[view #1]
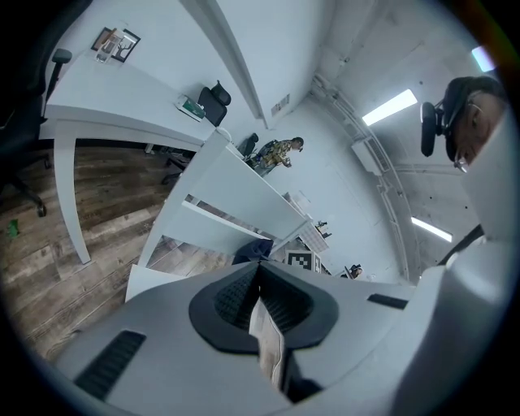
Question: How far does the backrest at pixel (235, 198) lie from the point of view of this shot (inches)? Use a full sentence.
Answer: The camera depth at the backrest at pixel (235, 198) is 8.8 inches.

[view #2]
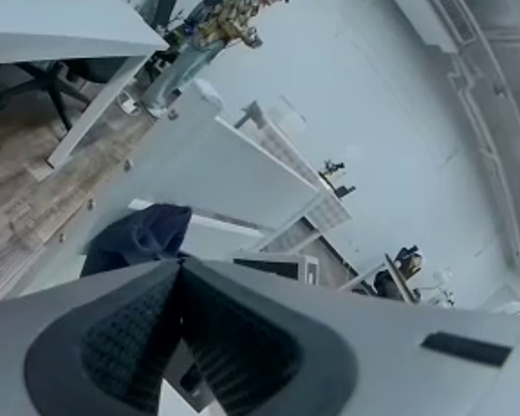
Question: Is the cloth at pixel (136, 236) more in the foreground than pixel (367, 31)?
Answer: Yes

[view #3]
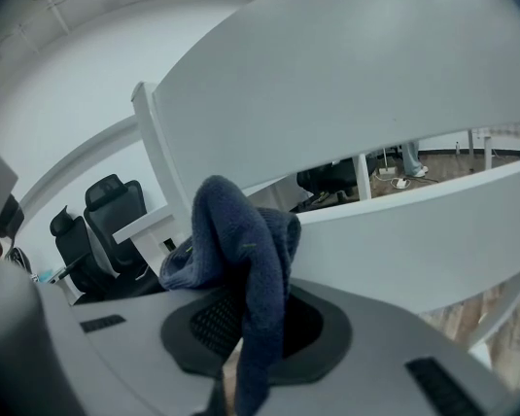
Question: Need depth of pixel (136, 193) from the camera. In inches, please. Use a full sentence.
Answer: Seen from the camera, pixel (136, 193) lies at a depth of 36.3 inches.

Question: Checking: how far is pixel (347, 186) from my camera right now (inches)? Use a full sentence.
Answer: From the viewpoint of this photo, pixel (347, 186) is 33.0 inches away.

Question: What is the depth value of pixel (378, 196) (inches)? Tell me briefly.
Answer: Measured from the camera, pixel (378, 196) is 48.6 inches away.

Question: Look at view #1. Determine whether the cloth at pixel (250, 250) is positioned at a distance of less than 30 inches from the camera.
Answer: Yes

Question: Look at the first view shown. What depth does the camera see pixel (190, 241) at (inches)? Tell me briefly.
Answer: The photo places pixel (190, 241) at a depth of 9.8 inches.

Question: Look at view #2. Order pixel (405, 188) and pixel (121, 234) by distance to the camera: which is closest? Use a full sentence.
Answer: From the camera's viewpoint, the closer of pixel (405, 188) and pixel (121, 234) is pixel (121, 234).

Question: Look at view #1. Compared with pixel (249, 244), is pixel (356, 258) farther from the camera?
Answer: Yes

